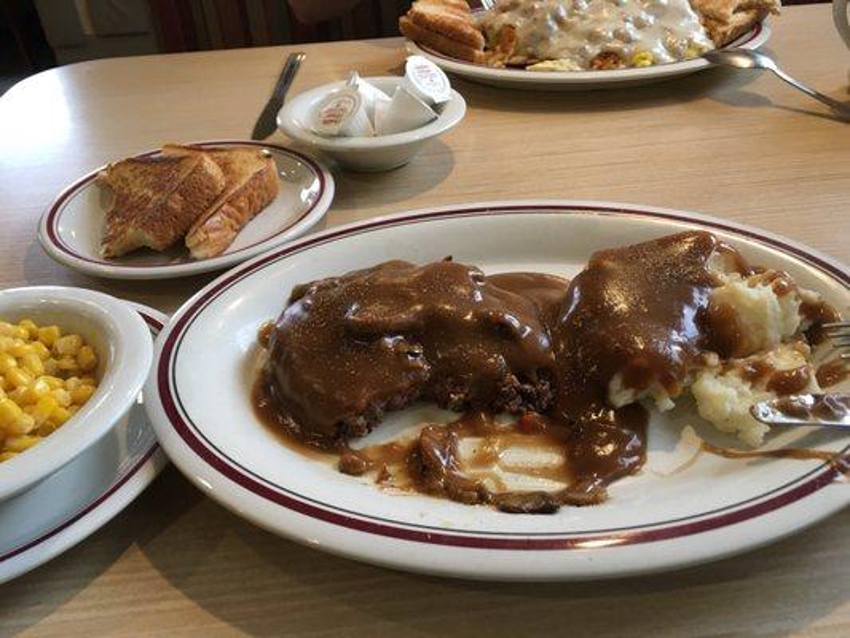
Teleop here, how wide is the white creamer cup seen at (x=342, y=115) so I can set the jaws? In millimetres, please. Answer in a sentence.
The width across the white creamer cup seen at (x=342, y=115) works out to 36 mm.
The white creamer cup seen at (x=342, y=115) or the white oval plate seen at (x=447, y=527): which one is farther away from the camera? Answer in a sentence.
Between the white creamer cup seen at (x=342, y=115) and the white oval plate seen at (x=447, y=527), the greater distance from the camera belongs to the white creamer cup.
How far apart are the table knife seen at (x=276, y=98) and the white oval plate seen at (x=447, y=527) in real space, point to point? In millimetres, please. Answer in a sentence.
The distance from the table knife seen at (x=276, y=98) to the white oval plate seen at (x=447, y=527) is 464 mm.
